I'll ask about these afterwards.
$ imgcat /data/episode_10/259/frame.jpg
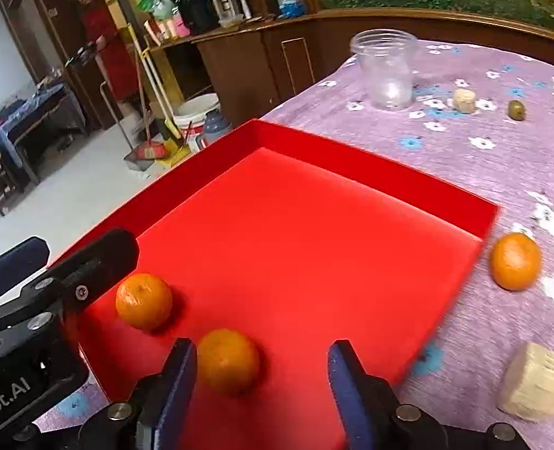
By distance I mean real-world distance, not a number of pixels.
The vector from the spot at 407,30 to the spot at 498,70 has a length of 83.1 centimeters.
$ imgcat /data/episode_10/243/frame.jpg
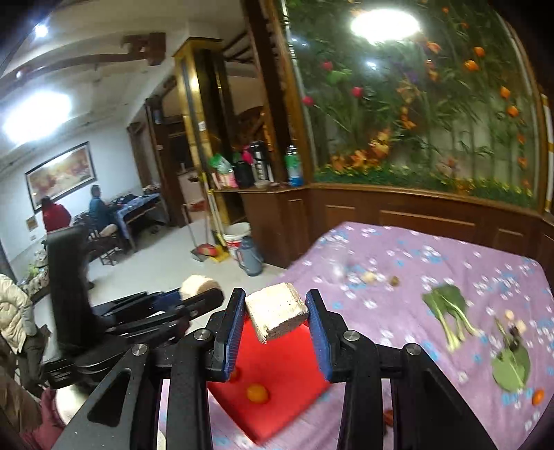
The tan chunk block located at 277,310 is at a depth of 10.4 centimeters.
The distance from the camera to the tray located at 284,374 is 31.8 centimeters.
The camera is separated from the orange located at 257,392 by 27.0 centimeters.
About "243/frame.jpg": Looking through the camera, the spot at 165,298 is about 18.5 centimeters away.
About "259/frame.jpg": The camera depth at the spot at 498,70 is 41.0 centimeters.
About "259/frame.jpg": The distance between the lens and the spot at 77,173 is 254.9 centimeters.
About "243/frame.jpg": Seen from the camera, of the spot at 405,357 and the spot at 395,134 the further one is the spot at 395,134.
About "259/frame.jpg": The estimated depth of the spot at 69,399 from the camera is 17.4 centimeters.
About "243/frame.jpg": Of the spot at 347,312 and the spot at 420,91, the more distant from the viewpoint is the spot at 420,91.
